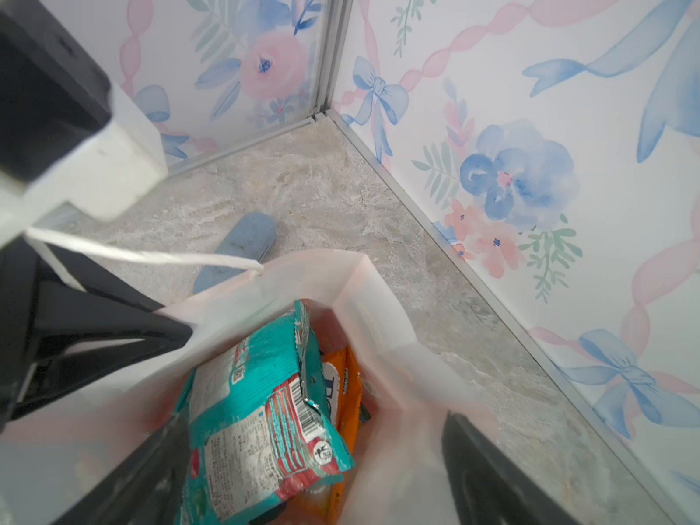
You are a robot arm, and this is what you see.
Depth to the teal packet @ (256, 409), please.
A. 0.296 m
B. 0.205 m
B
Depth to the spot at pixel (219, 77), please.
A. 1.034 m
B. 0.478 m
B
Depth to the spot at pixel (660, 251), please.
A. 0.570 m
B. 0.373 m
B
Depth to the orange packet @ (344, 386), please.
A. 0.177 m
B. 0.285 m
B
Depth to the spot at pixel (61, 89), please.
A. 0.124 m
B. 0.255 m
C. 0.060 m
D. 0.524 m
C
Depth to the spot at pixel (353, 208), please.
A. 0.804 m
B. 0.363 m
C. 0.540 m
C
